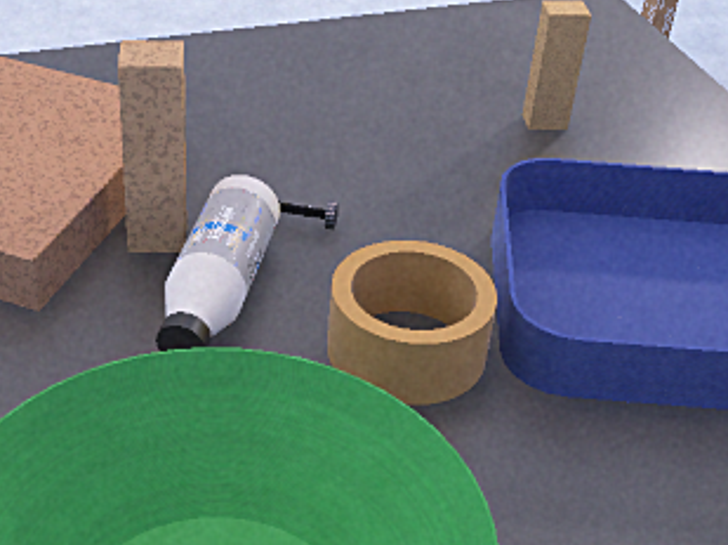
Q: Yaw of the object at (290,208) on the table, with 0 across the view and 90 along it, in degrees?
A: 10
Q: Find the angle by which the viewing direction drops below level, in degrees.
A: 37
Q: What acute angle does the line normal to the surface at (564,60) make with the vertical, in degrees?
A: 90
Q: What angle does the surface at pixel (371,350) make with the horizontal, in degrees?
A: 90
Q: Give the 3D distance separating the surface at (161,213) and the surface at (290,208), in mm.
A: 97
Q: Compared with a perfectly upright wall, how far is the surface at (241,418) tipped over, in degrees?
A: 39
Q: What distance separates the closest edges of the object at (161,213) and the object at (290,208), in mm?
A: 52
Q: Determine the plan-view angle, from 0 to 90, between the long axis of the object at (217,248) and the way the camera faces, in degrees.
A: 7
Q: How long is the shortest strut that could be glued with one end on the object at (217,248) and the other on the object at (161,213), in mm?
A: 8
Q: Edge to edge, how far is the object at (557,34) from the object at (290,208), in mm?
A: 202
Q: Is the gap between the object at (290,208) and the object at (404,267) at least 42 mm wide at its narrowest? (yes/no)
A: Yes.
